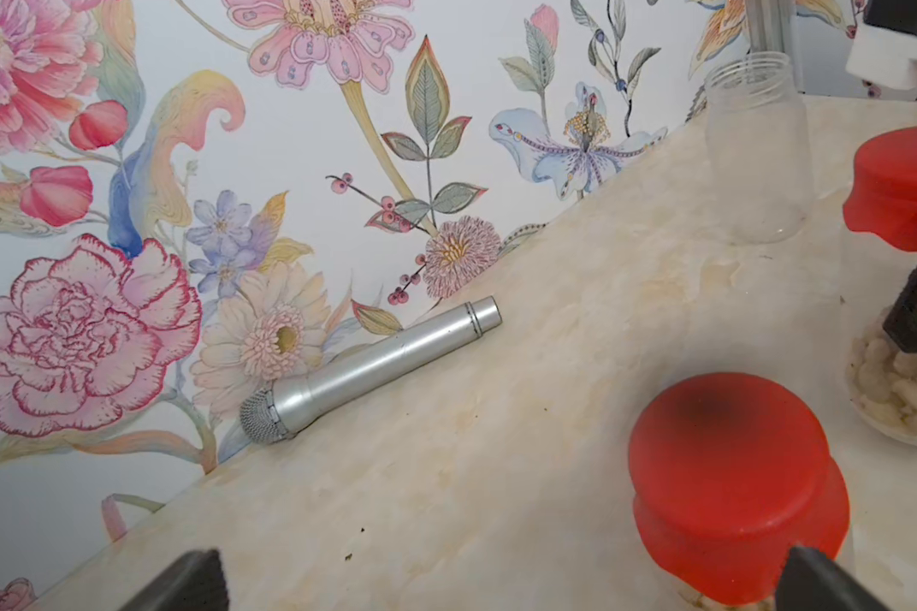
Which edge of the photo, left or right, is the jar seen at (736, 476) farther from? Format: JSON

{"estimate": "left"}

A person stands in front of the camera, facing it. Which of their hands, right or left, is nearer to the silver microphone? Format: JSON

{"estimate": "right"}

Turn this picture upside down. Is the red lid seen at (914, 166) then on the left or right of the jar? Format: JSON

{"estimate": "left"}

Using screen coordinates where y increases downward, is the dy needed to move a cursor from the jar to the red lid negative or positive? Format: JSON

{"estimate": "negative"}

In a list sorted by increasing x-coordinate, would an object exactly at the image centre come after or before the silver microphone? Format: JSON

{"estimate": "after"}

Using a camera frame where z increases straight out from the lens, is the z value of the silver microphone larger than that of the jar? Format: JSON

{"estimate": "yes"}

